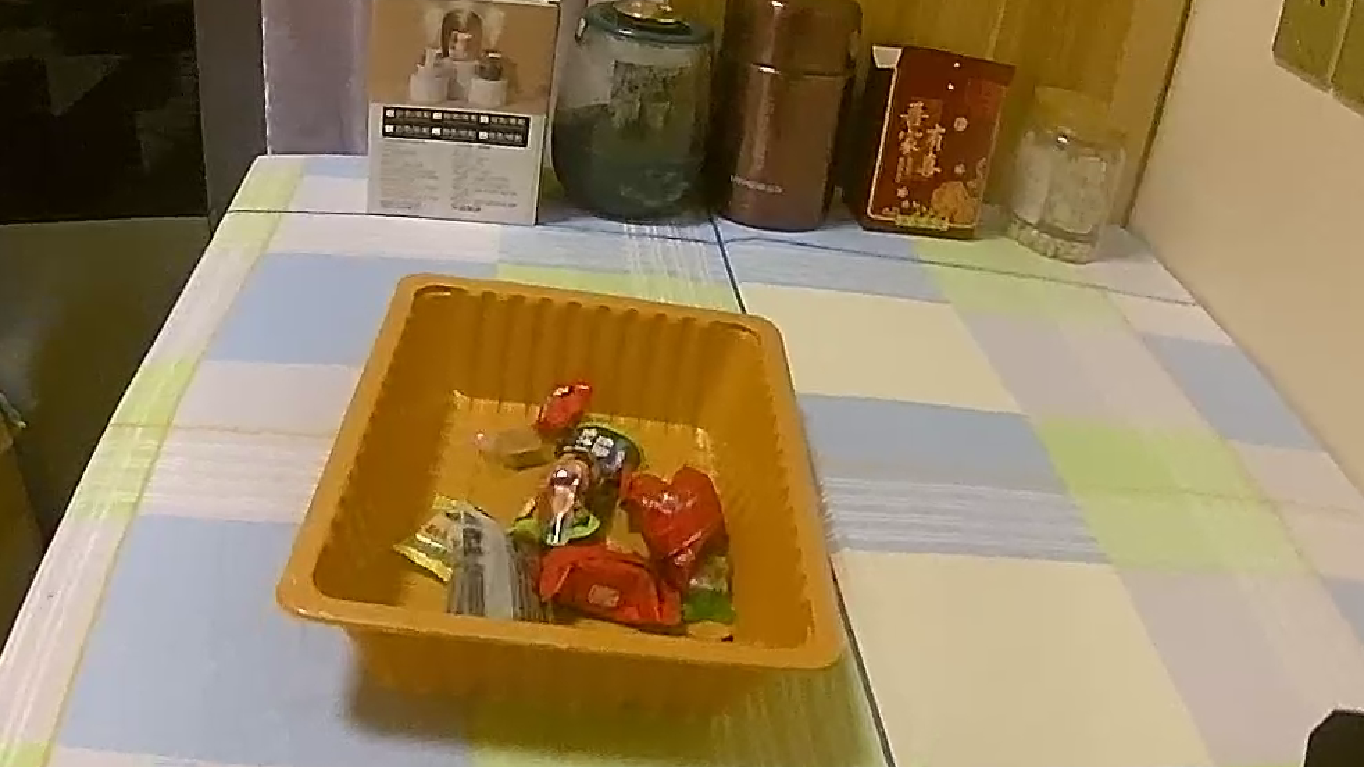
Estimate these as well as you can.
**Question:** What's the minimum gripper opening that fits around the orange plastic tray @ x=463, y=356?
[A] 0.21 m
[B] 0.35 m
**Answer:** A

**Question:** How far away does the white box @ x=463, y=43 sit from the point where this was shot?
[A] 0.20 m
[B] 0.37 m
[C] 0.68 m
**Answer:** C

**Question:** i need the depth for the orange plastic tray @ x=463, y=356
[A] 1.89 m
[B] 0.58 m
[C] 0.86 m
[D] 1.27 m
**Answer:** B

